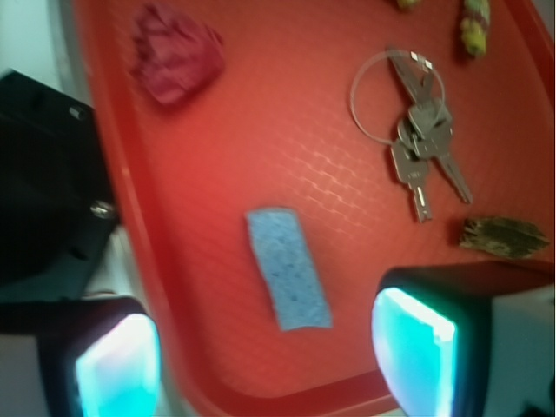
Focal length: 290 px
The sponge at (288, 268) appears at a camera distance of six inches.
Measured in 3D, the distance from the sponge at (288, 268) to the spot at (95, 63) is six inches.
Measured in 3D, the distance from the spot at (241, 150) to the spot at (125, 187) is three inches.
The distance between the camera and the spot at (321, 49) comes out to seven inches.
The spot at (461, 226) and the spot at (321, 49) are five inches apart.
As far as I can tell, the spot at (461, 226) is seven inches from the camera.
